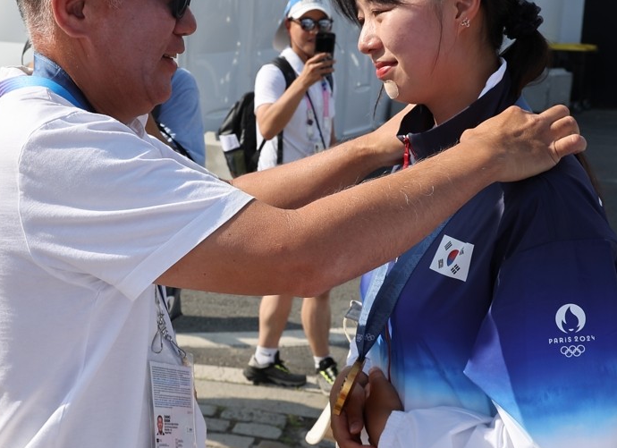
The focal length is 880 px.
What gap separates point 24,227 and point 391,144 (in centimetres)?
104

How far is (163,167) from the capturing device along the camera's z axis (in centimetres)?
153

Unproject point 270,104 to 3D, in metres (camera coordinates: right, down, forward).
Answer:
(-0.23, -0.72, 5.28)

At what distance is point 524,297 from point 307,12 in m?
4.05

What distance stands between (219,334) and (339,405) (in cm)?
390

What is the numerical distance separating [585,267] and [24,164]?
1020mm

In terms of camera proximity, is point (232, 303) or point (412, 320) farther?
point (232, 303)

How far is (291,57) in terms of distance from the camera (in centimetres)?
547

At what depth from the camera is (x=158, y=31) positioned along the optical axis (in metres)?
1.80

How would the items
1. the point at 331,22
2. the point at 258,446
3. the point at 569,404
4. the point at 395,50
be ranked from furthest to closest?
the point at 331,22, the point at 258,446, the point at 395,50, the point at 569,404

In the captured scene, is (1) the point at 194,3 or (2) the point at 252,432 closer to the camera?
(2) the point at 252,432

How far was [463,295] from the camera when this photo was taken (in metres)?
1.73

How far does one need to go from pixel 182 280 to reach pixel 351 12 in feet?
3.27

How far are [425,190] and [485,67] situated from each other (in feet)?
1.90

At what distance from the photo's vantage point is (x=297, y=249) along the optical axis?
4.99 ft

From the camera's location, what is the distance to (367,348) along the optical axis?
187 centimetres

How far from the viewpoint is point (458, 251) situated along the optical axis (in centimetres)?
175

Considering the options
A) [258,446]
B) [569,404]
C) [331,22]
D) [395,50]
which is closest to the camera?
[569,404]

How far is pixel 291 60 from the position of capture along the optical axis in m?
5.46

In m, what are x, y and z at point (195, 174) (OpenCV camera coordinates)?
(-0.20, -0.09, 1.56)

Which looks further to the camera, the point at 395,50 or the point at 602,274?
the point at 395,50

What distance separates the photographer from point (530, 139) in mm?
1627

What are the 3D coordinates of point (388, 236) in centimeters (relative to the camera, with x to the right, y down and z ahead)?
(14, 2, 157)
